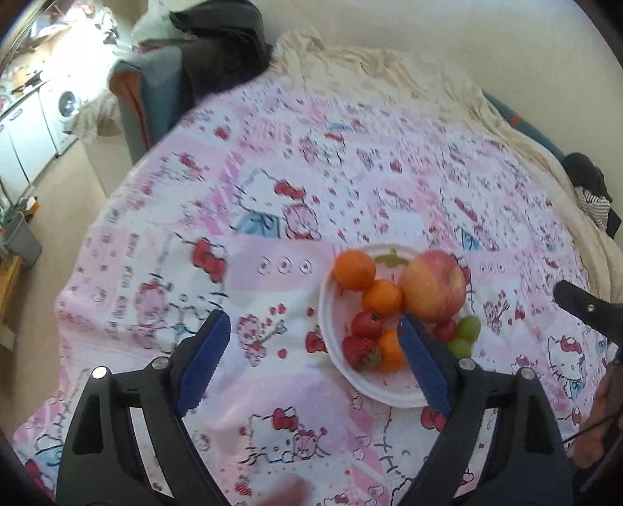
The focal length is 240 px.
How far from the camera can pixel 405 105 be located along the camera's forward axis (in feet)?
2.579

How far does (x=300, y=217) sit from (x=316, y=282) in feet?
0.281

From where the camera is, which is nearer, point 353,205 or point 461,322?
point 461,322

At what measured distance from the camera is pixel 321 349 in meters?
0.215

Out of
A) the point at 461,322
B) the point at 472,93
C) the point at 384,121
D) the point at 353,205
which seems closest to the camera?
the point at 461,322

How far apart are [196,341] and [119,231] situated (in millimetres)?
235

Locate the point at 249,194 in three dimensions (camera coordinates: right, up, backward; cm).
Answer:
(-8.6, 7.4, -30.7)

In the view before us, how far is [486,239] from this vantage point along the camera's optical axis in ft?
1.112

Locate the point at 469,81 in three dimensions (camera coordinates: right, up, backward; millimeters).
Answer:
(903, 974, -902)

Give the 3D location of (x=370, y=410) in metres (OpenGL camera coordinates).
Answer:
(0.053, -0.150, -0.183)

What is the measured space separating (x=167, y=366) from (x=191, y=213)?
0.222 meters

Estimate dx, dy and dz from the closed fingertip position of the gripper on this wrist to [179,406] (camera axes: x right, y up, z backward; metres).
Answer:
(-0.040, -0.013, 0.078)

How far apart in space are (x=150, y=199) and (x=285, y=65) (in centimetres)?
97.5

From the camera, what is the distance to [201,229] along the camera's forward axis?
0.242 m

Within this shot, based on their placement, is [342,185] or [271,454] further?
[342,185]

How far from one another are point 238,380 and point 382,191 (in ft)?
1.103

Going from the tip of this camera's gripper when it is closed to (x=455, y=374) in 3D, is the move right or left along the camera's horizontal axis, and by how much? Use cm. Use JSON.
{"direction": "right", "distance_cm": 4.8}

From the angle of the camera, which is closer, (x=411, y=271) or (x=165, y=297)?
(x=165, y=297)

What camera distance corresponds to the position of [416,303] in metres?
0.224

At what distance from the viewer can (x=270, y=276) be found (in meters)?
0.249

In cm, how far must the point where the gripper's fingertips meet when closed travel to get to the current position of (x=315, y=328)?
10.5

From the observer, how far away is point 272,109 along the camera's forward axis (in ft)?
1.563

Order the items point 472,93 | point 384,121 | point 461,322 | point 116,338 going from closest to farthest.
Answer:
point 116,338, point 461,322, point 384,121, point 472,93

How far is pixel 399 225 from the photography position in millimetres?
327

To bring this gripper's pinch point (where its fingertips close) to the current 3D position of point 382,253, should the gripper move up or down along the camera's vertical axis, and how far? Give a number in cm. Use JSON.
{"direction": "up", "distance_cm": 3.0}

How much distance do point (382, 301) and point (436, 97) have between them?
124.0 centimetres

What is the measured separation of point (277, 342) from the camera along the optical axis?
0.216 meters
